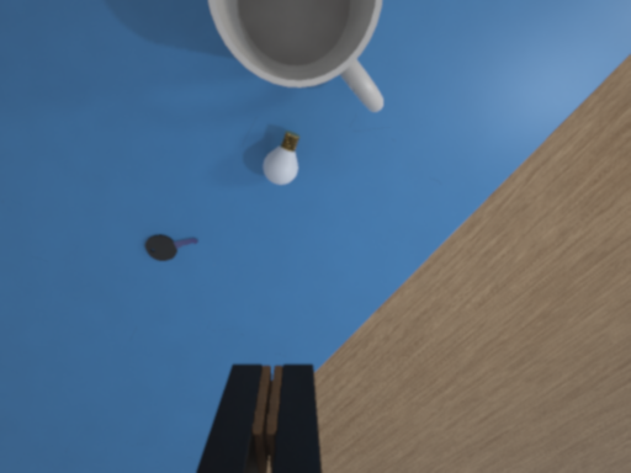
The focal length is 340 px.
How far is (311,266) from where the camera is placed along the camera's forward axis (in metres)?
0.33

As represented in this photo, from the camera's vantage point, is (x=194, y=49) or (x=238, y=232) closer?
(x=194, y=49)

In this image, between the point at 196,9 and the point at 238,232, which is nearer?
the point at 196,9

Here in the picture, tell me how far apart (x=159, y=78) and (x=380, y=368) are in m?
1.35

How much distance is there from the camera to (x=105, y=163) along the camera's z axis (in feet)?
0.88

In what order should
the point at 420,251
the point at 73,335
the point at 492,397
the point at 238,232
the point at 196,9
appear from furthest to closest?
the point at 492,397 > the point at 73,335 > the point at 420,251 > the point at 238,232 > the point at 196,9

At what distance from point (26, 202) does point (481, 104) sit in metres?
0.37

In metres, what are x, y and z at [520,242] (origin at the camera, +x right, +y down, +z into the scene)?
(0.651, 0.018, 1.087)

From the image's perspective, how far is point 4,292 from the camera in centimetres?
32.6

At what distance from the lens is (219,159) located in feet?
0.89

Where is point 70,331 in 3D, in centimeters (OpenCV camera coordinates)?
(-25.5, 9.9, 35.7)

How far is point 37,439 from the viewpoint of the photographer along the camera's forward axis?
0.45 m

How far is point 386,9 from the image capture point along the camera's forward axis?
0.745ft

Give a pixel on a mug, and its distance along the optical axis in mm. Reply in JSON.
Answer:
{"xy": [302, 41], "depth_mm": 230}

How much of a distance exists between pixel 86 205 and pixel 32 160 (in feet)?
0.16

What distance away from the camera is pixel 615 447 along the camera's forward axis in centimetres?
181.7

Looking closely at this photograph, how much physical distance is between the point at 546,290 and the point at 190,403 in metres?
1.24

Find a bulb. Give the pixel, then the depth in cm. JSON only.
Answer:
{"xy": [282, 160], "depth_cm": 25.2}

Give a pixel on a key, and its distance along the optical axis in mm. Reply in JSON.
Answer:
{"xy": [165, 246], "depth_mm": 307}

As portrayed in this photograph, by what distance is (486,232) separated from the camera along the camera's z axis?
1060 mm
